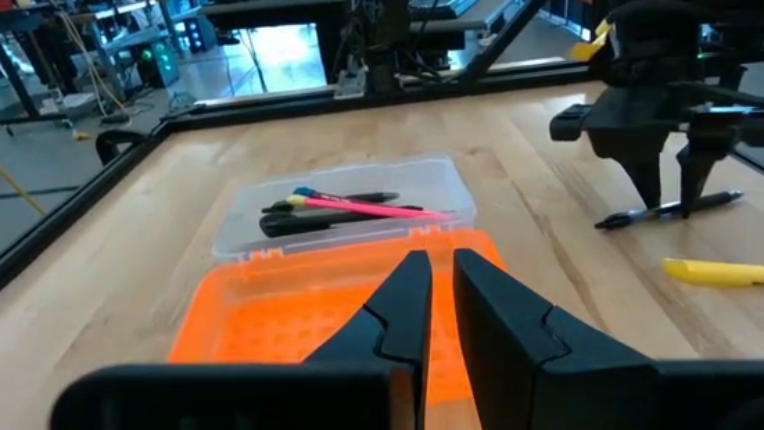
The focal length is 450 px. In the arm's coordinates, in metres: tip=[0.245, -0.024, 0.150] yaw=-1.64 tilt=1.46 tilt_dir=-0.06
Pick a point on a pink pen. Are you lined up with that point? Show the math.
Pink pen: at (377, 210)
Going straight down, the gripper lands: below the picture
Gap right in the picture: about -0.041 m
Gap up in the picture: about 0.263 m
Picture right, in the arm's axes = (cos(yaw), sin(yaw)) = (cos(-1.64), sin(-1.64)) = (-0.069, -0.998)
Picture up, in the arm's axes = (-sin(yaw), cos(yaw)) = (0.998, -0.069)
Move = gap right * picture right + gap up * picture up = -0.041 * (-0.069, -0.998) + 0.263 * (0.998, -0.069) = (0.265, 0.023) m
Goal = tip + move = (0.245, -0.024) + (0.265, 0.023) = (0.510, -0.001) m
Distance to move = sqrt(0.265^2 + 0.023^2) = 0.266 m
Lined up (within 0.02 m)? 0.266 >= 0.02, so no
